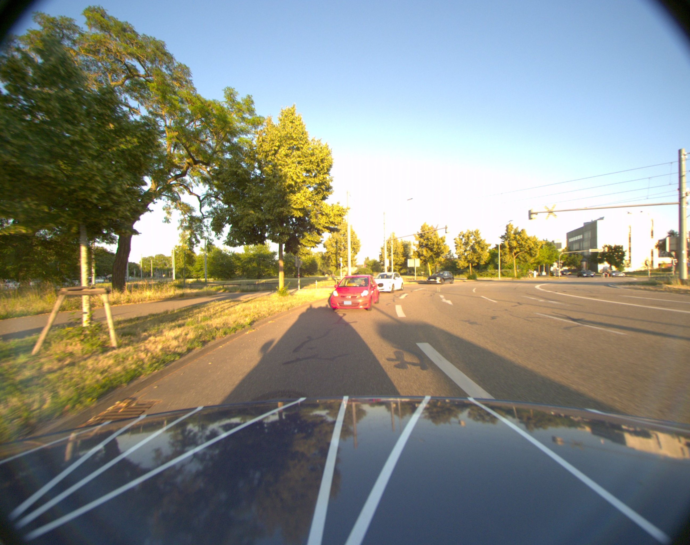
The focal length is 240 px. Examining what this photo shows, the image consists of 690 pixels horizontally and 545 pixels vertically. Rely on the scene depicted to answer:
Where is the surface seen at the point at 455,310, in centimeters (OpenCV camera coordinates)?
(455, 147, 1014)

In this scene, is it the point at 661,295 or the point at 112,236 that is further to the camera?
the point at 661,295

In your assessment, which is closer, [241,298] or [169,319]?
[169,319]

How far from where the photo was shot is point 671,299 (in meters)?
11.0

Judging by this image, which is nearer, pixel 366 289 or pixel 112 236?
pixel 112 236

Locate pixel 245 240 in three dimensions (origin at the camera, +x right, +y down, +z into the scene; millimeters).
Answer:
(-5378, -1837, 12941)

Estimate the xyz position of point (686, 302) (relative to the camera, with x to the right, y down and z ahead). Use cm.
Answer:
(1401, 113, 997)

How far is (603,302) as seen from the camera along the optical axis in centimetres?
1078

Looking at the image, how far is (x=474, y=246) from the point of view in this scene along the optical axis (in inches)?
1646

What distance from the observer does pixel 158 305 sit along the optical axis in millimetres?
12555

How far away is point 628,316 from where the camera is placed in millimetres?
7944

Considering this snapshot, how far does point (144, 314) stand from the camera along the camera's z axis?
10013 mm

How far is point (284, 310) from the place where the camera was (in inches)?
403

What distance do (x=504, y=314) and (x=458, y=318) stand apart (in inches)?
72.0

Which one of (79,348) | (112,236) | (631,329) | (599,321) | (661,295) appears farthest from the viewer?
(661,295)

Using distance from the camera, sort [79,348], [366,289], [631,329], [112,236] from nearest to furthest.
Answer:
[79,348], [112,236], [631,329], [366,289]

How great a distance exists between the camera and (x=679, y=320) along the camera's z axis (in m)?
7.11

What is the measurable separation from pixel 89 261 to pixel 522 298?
29.9 metres

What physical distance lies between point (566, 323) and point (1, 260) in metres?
32.9

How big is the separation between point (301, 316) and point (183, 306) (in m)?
7.09

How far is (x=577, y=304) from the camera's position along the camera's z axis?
10.5 meters

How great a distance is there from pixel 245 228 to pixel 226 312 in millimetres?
4170

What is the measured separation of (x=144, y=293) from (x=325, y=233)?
11578 millimetres
